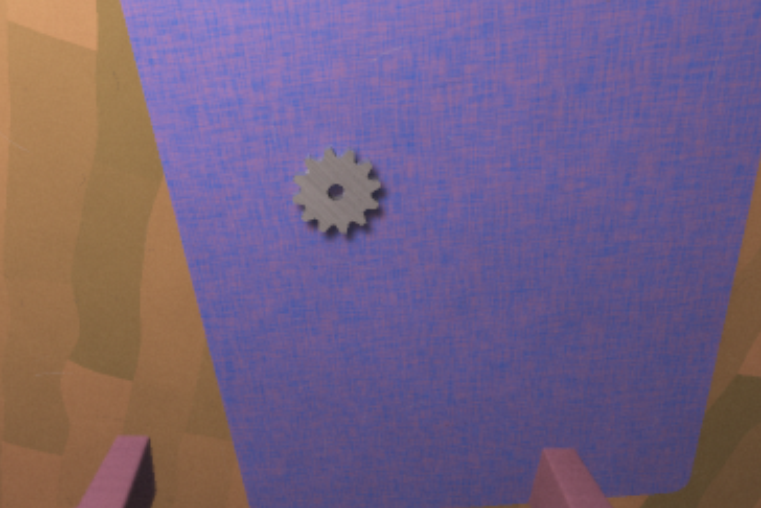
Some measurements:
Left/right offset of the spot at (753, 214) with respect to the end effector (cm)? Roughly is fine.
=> 22 cm to the right
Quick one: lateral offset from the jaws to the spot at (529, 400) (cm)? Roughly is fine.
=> 12 cm to the right
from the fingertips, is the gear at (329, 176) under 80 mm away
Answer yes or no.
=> no
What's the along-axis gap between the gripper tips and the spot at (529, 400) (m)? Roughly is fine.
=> 0.20 m
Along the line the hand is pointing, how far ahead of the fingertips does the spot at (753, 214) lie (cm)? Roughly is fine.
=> 20 cm
